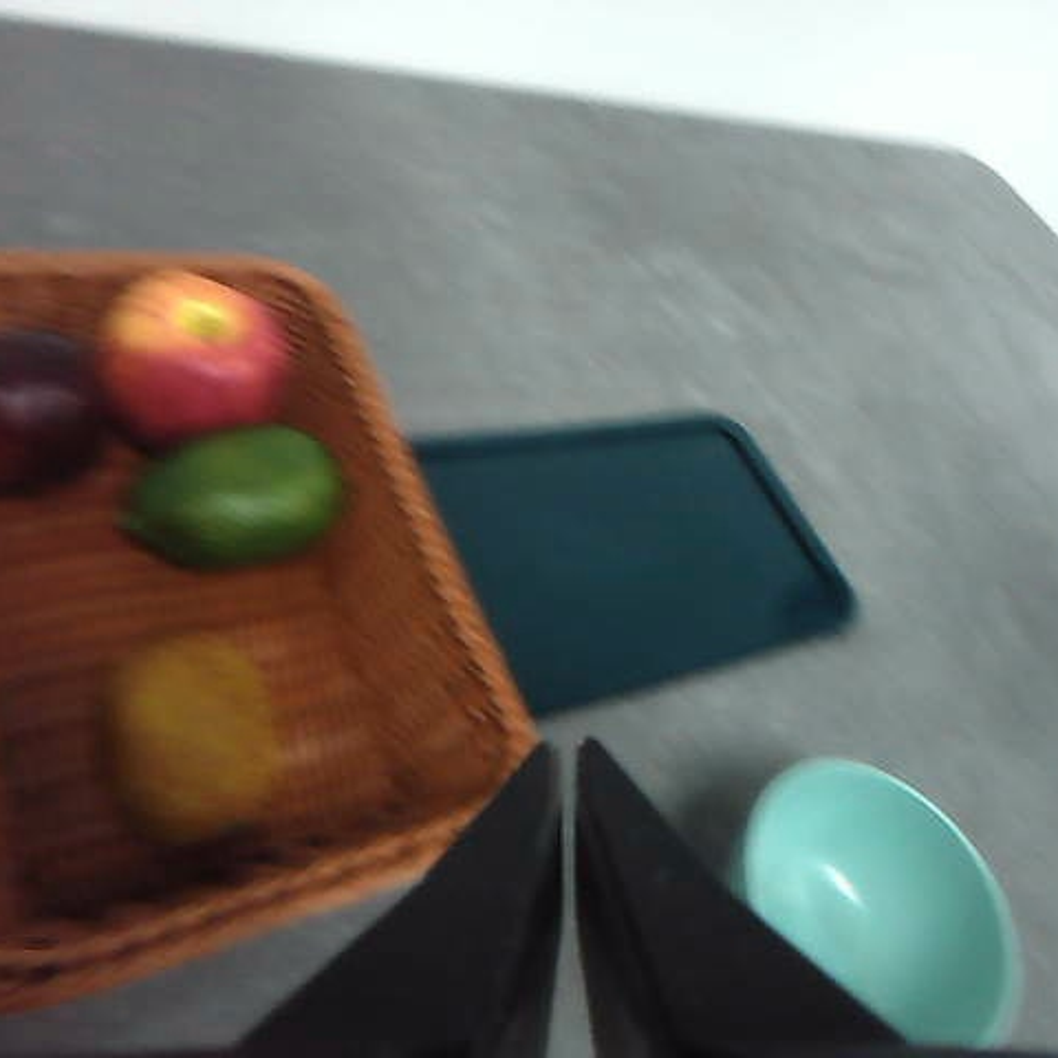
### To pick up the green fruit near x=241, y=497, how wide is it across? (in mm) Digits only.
51

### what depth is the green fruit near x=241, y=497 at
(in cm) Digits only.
38.6

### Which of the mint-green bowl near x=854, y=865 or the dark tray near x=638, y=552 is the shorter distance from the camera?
mint-green bowl

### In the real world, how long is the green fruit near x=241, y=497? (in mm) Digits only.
83

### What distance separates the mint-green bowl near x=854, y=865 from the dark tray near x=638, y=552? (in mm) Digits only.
184

